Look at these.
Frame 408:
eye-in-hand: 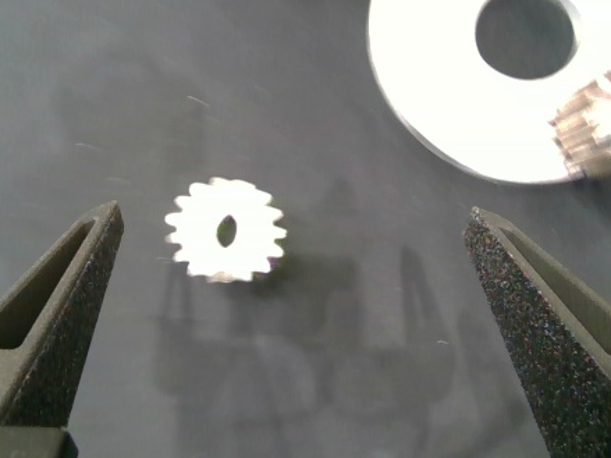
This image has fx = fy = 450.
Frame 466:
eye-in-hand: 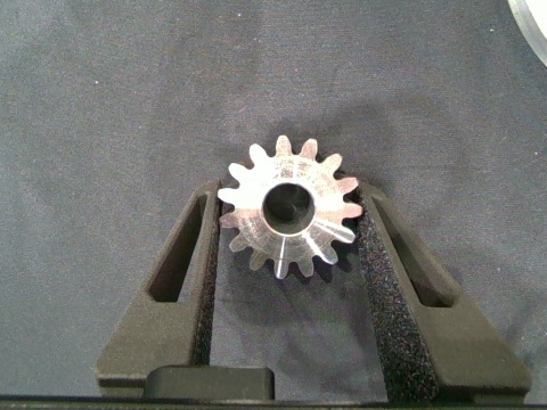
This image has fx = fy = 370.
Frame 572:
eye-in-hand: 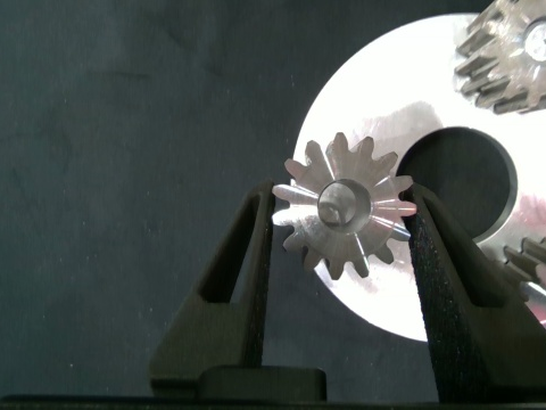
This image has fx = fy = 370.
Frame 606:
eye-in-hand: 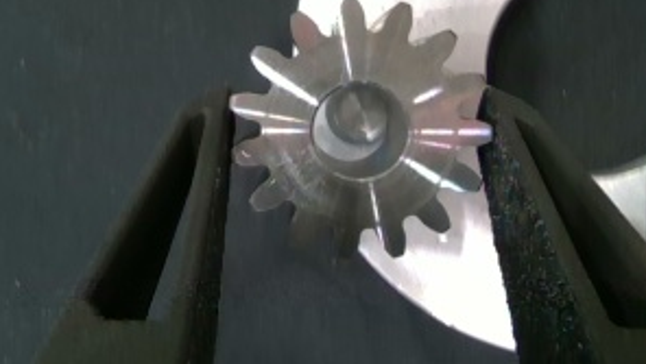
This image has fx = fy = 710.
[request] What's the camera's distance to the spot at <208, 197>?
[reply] 9.4cm
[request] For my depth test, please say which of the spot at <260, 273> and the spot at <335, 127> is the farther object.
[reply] the spot at <260, 273>
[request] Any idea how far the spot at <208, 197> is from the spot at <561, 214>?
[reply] 4.9cm
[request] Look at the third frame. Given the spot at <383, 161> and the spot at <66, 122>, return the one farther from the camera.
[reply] the spot at <66, 122>
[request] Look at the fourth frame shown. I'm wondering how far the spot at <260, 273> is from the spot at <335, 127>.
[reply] 7.3cm
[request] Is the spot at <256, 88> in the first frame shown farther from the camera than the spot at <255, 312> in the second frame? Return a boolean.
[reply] true
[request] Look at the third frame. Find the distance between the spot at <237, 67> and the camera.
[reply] 16.3cm
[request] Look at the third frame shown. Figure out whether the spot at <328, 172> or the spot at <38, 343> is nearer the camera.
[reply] the spot at <328, 172>
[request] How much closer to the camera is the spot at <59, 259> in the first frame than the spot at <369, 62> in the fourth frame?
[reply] 2.4cm
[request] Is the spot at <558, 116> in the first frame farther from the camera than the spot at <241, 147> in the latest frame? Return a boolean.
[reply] true
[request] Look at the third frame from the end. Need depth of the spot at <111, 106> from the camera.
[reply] 12.8cm
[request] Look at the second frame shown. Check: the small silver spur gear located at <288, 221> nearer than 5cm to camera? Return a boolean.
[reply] false
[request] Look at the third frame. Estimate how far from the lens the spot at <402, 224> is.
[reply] 10.4cm
